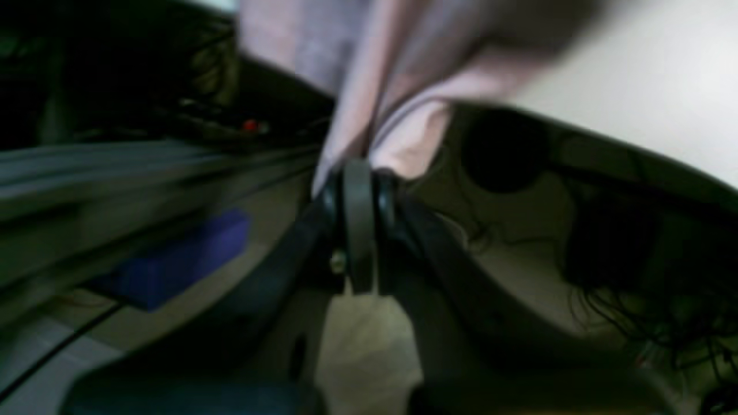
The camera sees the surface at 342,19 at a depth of thirteen centimetres.
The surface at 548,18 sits twelve centimetres from the camera.
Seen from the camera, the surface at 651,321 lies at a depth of ninety centimetres.
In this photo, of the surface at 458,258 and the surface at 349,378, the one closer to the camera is the surface at 458,258.
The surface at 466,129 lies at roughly eighty-three centimetres from the camera.
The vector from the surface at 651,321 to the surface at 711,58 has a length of one hundred ten centimetres.
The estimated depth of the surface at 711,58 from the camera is twelve centimetres.
